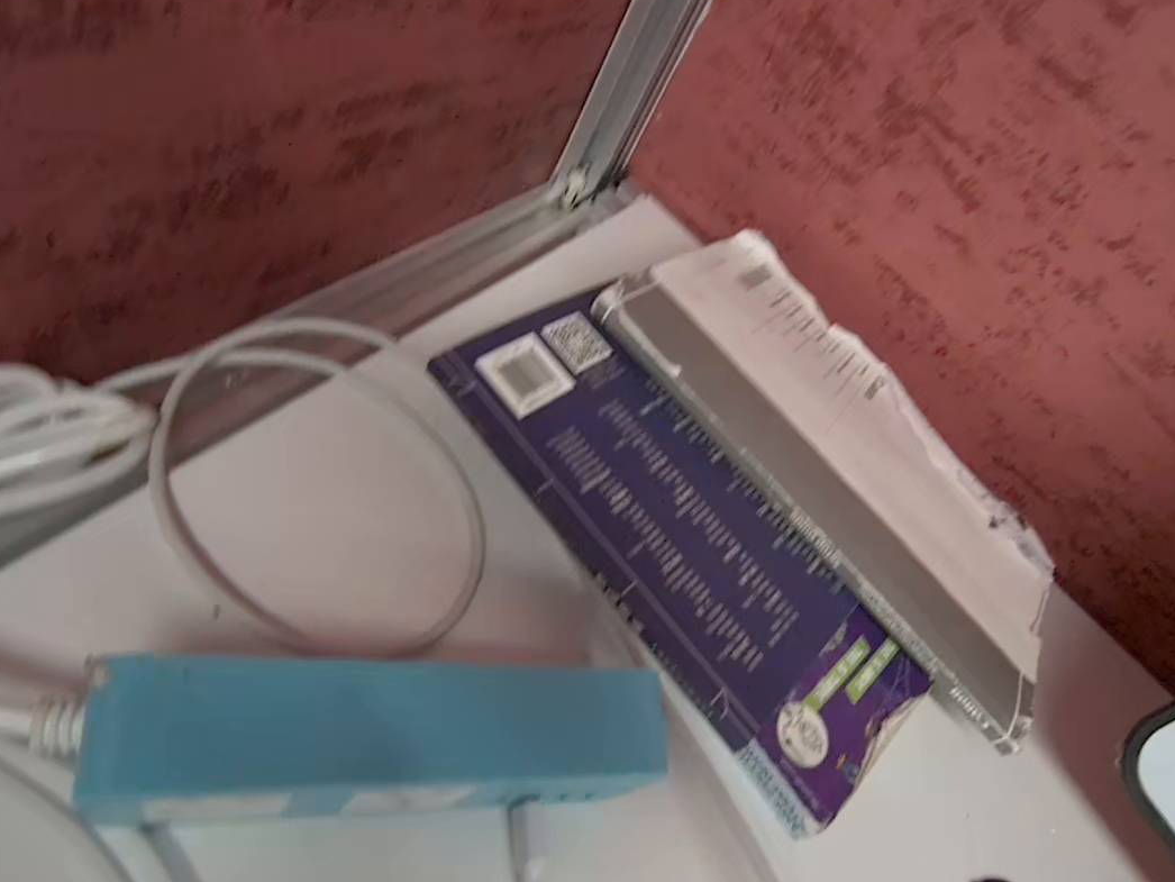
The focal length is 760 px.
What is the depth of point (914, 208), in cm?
45.3
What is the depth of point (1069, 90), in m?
0.385
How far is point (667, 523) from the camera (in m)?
0.318
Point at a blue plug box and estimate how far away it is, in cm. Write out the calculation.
Pixel: (367, 746)
Opposite edges: (34, 744), (668, 744)
Span in pixels = 668 − 34 = 634 px
True span ≈ 18.1 cm
Depth = focal length × true span / span in pixels = 760 × 18.1 / 634 = 21.7 cm
